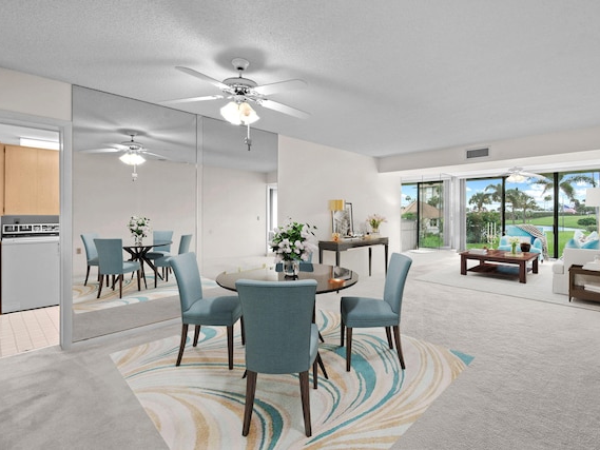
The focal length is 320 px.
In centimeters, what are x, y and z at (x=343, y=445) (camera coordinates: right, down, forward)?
(24, 124, 179)

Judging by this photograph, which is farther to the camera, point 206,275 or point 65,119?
point 206,275

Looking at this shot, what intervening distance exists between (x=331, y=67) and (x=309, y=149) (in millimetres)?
2972

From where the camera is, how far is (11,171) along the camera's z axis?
175 inches

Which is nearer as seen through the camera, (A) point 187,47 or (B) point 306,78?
(A) point 187,47

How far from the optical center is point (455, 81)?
10.00ft

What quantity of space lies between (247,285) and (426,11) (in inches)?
78.8

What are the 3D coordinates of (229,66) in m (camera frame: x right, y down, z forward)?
(-0.60, -1.35, 2.74)

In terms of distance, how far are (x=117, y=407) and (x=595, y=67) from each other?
4638mm

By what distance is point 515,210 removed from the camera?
9.22 m

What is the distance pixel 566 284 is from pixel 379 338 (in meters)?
3.68

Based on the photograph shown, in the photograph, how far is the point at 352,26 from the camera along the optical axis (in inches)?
84.8

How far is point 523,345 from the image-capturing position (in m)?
3.04

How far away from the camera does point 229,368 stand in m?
2.66

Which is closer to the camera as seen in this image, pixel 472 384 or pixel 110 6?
pixel 110 6

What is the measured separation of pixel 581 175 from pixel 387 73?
8409 millimetres

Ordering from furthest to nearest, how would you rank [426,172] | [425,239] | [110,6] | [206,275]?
[425,239] → [426,172] → [206,275] → [110,6]

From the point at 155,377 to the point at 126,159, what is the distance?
230 centimetres

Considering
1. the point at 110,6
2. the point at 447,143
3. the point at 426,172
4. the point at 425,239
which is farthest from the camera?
the point at 425,239

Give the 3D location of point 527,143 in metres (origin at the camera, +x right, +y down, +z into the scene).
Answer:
(3.76, -1.34, 5.18)

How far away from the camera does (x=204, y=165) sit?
4208 mm

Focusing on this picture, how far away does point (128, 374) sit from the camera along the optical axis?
8.50 feet

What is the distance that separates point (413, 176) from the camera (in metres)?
10.0
